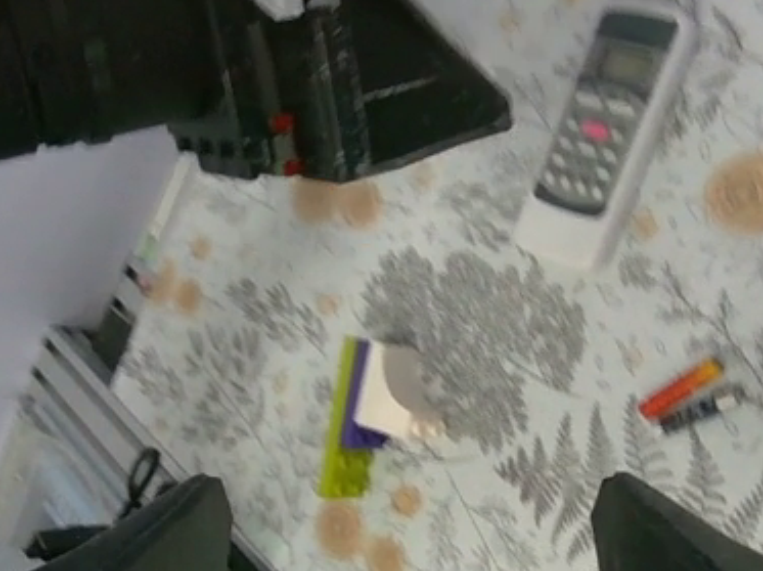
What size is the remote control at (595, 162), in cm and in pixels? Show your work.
Physical span: about 13.5 cm
Opposite edges: (556, 263), (659, 5)
Span in the image = sqrt((659 - 556)^2 + (263 - 5)^2) = 278 px
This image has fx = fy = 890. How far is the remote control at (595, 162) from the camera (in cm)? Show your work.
Distance from the camera = focal length * physical span / span in the image = 890 * 13.5 / 278 = 43.2 cm
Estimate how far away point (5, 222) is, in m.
0.689
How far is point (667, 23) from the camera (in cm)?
42.7
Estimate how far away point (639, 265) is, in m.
0.445
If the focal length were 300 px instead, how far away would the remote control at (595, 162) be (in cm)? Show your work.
Distance from the camera = focal length * physical span / span in the image = 300 * 13.5 / 278 = 14.6 cm
